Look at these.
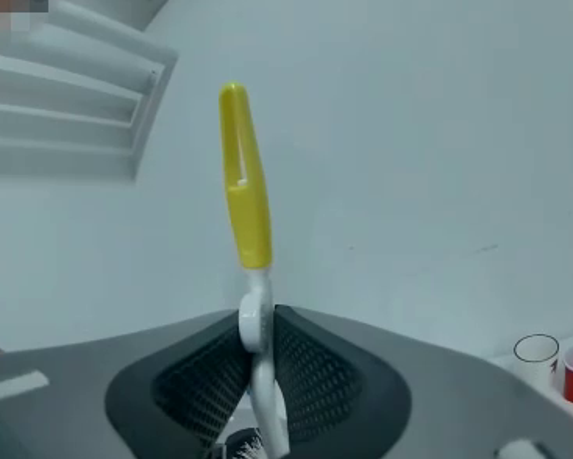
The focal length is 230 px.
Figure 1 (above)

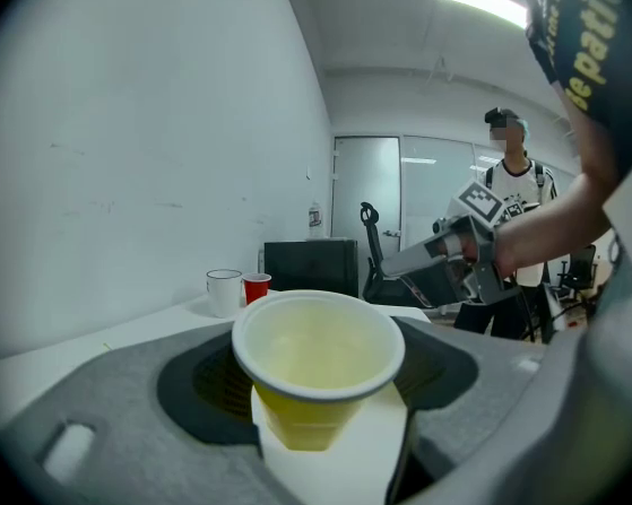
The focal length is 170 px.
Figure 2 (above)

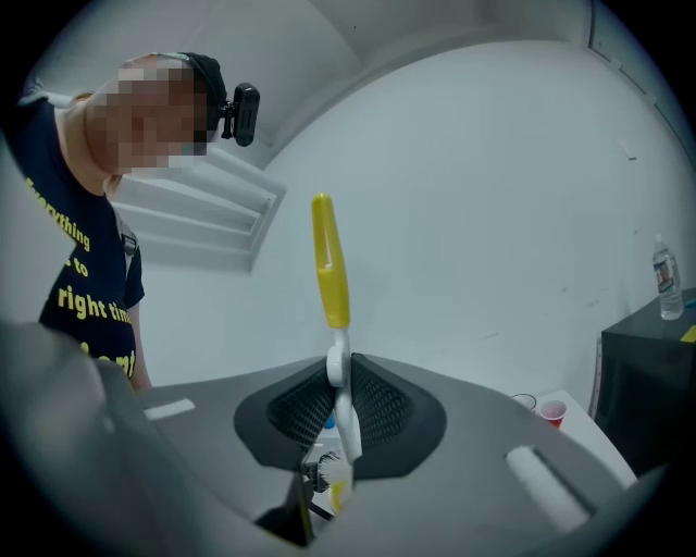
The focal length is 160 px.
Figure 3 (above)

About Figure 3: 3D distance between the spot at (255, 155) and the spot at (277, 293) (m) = 1.518
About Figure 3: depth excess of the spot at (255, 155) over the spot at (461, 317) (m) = 0.898
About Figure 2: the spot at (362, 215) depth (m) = 1.415
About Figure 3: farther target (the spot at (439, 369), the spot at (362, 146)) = spot at (362, 146)
